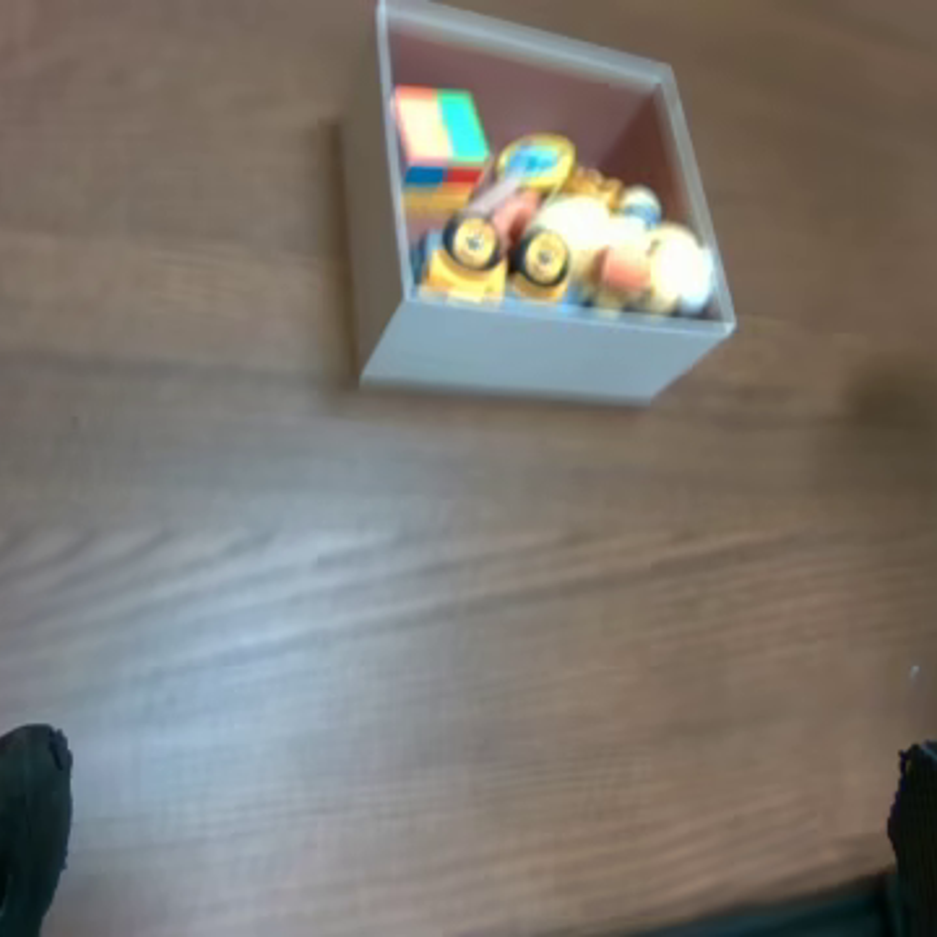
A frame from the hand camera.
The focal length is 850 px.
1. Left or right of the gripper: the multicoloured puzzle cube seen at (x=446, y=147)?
Left.
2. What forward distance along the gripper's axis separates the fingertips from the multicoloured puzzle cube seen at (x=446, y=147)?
448 mm.
